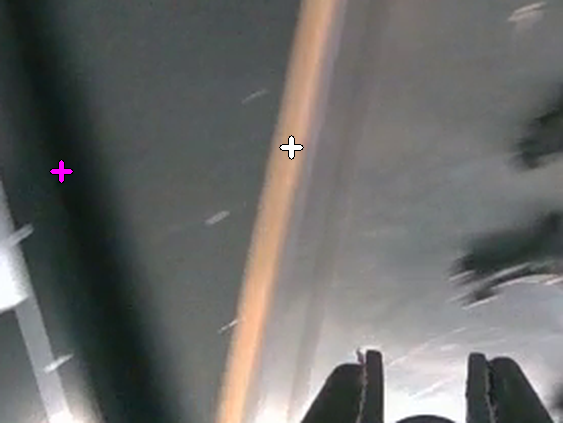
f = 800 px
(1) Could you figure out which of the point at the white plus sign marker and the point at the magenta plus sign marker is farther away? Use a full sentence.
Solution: Out of the point at the white plus sign marker and the point at the magenta plus sign marker, the one further from the camera is the point at the magenta plus sign marker.
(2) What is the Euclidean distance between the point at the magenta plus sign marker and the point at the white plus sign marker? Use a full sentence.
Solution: The actual distance between the point at the magenta plus sign marker and the point at the white plus sign marker is close to 8.9 cm.
